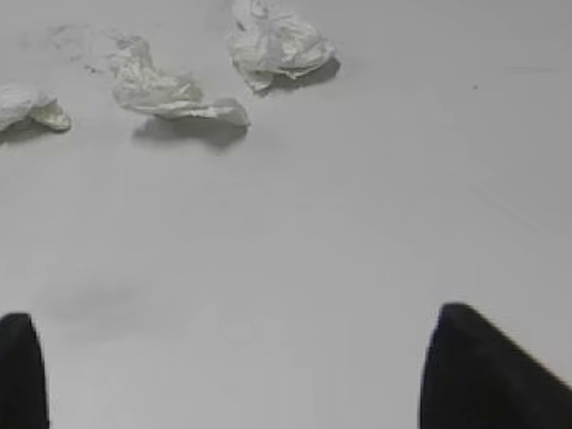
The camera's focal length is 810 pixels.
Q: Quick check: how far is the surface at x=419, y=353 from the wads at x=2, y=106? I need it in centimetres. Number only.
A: 26
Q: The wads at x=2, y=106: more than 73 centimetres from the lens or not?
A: no
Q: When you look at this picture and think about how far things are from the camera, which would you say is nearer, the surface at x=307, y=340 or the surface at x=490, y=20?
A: surface at x=307, y=340
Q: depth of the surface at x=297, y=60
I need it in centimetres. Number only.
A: 47
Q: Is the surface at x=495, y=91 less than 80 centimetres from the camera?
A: yes
